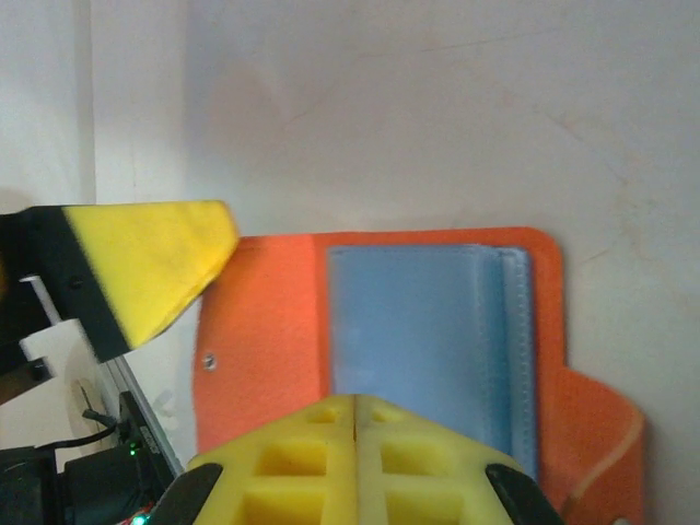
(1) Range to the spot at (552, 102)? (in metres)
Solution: ~0.090 m
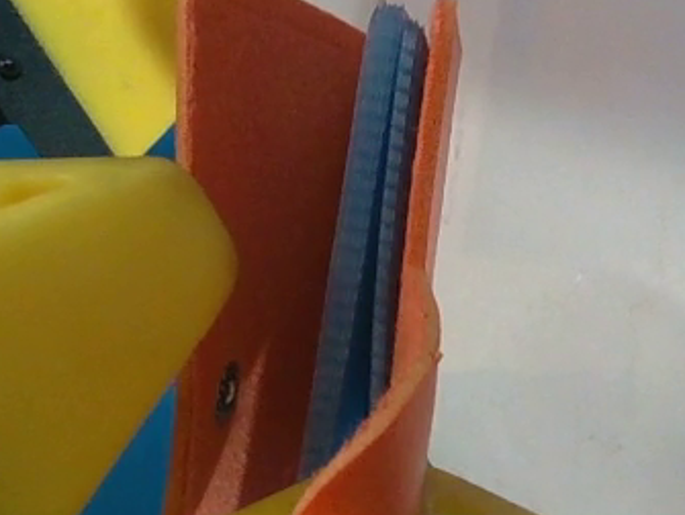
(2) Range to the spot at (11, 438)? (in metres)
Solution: ~0.066 m
